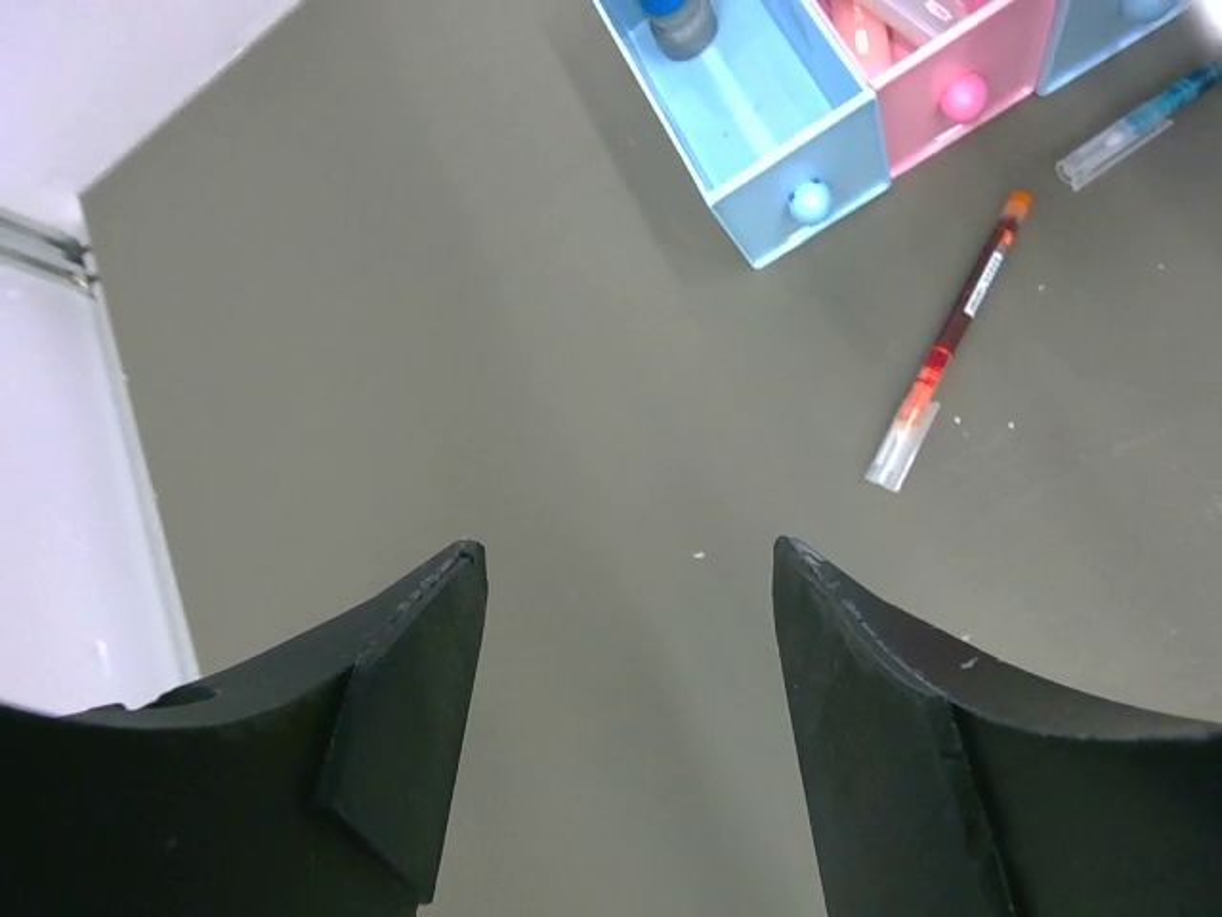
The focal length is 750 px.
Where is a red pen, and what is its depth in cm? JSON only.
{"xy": [888, 469], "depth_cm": 32.9}
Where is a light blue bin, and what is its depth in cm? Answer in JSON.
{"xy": [770, 115], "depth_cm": 37.4}
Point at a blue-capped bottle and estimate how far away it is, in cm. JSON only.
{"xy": [676, 42], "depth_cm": 38.4}
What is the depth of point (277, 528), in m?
0.46
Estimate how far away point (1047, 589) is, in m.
0.30
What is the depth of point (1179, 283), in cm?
30.2
